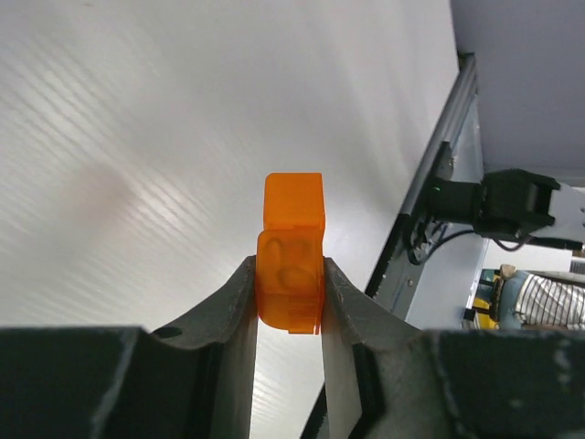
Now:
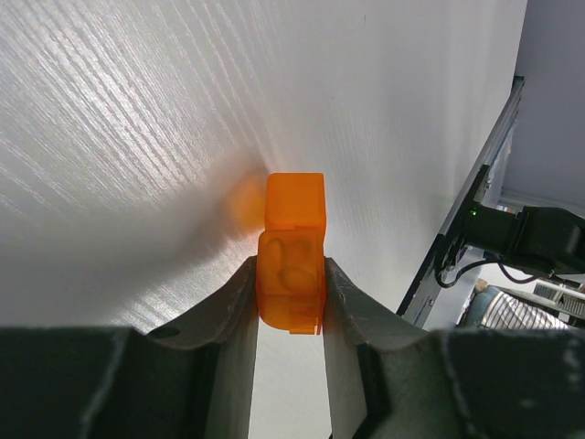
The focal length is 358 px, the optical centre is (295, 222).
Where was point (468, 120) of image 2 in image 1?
[402, 100]
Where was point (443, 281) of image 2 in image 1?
[418, 259]
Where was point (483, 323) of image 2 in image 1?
[518, 309]
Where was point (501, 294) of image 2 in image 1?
[531, 276]
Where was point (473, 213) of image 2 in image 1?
[437, 189]
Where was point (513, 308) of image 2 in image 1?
[546, 289]
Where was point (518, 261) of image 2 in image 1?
[485, 227]
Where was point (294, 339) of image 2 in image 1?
hidden
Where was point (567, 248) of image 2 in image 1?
[527, 206]
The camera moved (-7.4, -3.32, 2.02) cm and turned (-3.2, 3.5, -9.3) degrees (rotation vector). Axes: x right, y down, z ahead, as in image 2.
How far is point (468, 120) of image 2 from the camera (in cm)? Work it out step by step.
In image 1: (402, 100)
Lens distortion: small
With the camera's turn undone = (402, 100) rotated by (3.2, -3.5, 9.3) degrees = (400, 97)
Disparity in x = 400 - 468 = -68 px
Pixels from centre = 400 - 295 = 105 px
Depth = (focal length * move right - pixels from centre * move ahead) / disparity = (358 * (-7.4) - 105 * 2.02) / (-68) = (-2649.2 - 212.1) / (-68) = -2861.3 / (-68) = 42.1 cm
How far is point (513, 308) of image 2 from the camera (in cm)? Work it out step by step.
In image 1: (546, 289)
Lens distortion: small
With the camera's turn undone = (546, 289) rotated by (3.2, -3.5, 9.3) degrees = (501, 302)
Disparity in x = 501 - 513 = -12 px
Pixels from centre = 501 - 295 = 206 px
Depth = (focal length * move right - pixels from centre * move ahead) / disparity = (358 * (-7.4) - 206 * 2.02) / (-12) = (-2649.2 - 416.12) / (-12) = -3065.32 / (-12) = 255.4 cm
